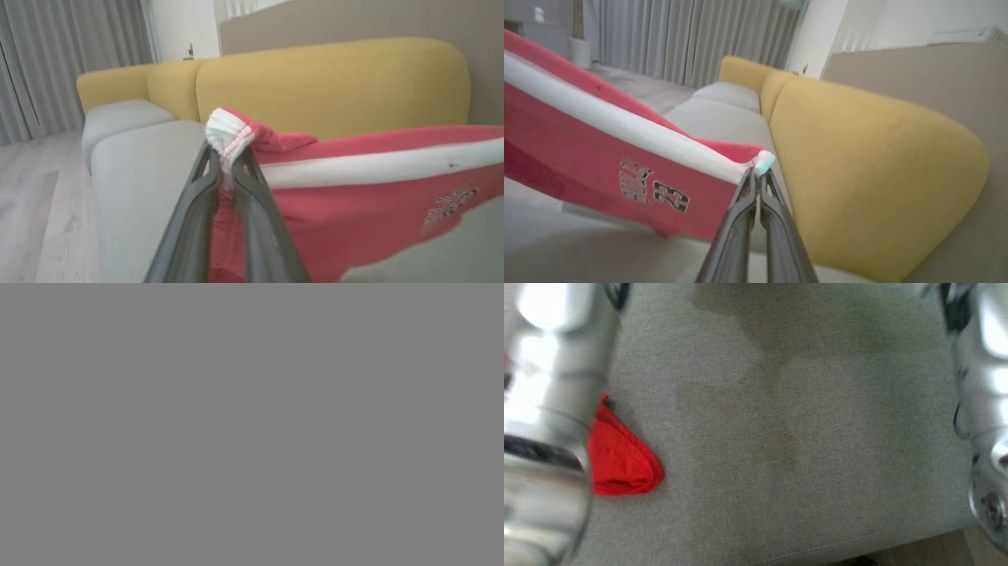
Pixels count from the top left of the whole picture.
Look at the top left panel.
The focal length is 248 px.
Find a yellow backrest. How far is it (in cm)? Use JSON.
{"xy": [332, 85], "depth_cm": 63.5}
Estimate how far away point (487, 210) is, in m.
0.44
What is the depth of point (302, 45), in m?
1.09
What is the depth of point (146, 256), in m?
0.44
